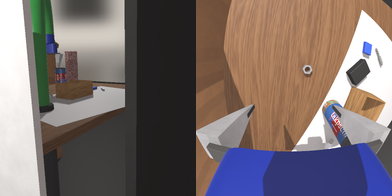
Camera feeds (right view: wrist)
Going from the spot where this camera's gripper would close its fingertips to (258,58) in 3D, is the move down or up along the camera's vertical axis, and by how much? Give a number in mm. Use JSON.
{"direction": "up", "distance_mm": 102}

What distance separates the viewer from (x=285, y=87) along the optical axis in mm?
246

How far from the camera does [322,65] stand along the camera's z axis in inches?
9.08

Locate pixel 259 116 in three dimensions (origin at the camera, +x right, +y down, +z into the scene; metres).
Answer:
(-0.097, 0.053, 0.275)

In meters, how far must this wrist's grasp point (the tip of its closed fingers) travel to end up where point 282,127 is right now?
0.18

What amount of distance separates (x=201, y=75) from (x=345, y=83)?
1.452 ft

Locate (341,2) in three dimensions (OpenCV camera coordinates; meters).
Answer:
(0.126, -0.243, 0.162)

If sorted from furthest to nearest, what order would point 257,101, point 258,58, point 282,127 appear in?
point 282,127 > point 257,101 > point 258,58

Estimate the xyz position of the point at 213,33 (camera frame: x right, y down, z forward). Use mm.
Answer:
(-285, -233, 236)

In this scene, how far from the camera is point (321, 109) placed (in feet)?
0.92

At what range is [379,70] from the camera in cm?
24.2

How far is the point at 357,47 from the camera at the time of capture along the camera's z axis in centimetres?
21.3

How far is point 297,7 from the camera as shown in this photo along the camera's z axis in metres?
0.17

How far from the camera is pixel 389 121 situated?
351 mm

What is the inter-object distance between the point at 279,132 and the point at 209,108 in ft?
0.94

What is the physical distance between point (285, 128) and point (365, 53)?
0.32 metres

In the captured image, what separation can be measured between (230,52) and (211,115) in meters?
0.28

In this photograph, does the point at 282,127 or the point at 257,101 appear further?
the point at 282,127

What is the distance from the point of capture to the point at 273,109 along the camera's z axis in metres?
0.27

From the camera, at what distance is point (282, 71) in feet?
0.76

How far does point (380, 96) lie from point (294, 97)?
314 mm

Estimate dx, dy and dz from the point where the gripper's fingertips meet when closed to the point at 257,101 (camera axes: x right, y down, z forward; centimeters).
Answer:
(-9.7, -0.2, 11.9)

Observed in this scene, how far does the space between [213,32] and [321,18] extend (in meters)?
0.36

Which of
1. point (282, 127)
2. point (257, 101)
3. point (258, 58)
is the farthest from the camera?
point (282, 127)
